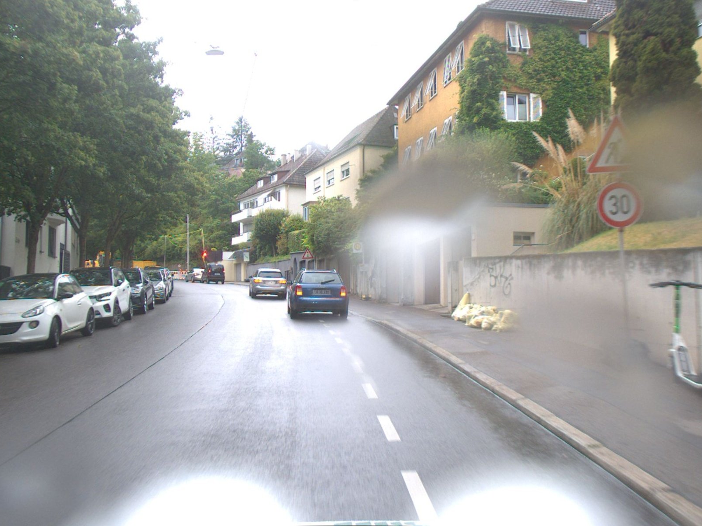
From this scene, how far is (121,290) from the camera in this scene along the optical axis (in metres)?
20.0

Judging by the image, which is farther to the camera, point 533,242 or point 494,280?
point 533,242

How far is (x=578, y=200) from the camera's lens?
18.7m

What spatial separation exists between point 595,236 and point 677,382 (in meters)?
10.1

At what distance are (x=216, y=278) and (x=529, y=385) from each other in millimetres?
61417

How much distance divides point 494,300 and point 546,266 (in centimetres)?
346

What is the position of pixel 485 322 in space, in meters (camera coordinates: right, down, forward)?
(2.98, 1.26, 15.74)

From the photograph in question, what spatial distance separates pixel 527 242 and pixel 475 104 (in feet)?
43.6

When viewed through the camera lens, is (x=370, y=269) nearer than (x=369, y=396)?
No

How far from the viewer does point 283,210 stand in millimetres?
68473

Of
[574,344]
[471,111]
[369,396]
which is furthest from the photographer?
[471,111]

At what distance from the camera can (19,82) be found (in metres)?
16.1

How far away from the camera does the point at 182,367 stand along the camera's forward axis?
34.5 ft

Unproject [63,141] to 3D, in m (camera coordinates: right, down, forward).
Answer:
(-7.43, -3.00, 18.31)

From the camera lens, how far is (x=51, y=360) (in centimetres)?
1231

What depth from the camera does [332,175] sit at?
66033mm

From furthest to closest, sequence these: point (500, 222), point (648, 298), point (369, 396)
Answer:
1. point (500, 222)
2. point (648, 298)
3. point (369, 396)

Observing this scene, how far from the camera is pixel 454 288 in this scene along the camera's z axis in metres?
20.9

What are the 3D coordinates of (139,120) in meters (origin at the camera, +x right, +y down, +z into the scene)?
(-6.31, -4.07, 21.16)

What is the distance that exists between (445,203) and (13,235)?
18346 mm

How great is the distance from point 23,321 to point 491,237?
13.1 meters

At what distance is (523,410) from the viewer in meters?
7.40

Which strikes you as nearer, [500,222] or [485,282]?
[485,282]
